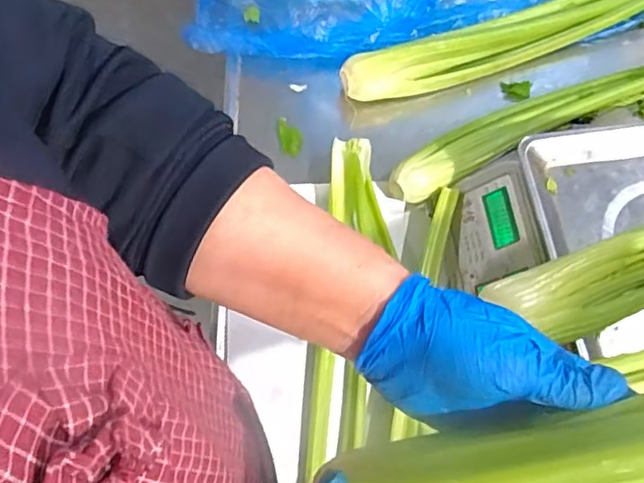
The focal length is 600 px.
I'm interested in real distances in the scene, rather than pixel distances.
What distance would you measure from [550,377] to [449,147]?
39.2 cm

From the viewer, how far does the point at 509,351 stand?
11.11 inches

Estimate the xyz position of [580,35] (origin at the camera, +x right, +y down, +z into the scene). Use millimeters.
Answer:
(319, -254, 722)

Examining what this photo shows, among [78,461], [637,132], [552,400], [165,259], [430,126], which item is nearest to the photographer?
[78,461]

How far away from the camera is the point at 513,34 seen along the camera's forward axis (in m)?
0.690

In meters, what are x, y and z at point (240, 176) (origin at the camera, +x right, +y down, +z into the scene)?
(-0.042, -0.034, 0.315)

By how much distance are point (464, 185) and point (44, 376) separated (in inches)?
19.54

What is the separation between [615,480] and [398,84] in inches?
19.68

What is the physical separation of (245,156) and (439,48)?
0.414 metres

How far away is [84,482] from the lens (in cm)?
18.1

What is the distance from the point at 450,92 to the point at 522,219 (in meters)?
0.216

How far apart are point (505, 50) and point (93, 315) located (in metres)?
0.621

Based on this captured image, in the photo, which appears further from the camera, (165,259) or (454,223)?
(454,223)

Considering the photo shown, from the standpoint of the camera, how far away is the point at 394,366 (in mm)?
302

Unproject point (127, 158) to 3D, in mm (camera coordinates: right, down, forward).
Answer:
(-92, -39, 290)

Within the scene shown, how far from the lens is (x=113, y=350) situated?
0.705ft

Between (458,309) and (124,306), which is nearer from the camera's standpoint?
(124,306)

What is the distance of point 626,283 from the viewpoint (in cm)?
46.5

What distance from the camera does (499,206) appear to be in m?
0.584

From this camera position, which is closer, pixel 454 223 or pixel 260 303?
pixel 260 303

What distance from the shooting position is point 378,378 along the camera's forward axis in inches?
12.19

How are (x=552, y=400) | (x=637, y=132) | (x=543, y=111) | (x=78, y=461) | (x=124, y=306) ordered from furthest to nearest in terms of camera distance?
(x=543, y=111), (x=637, y=132), (x=552, y=400), (x=124, y=306), (x=78, y=461)

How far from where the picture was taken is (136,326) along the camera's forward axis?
240 mm
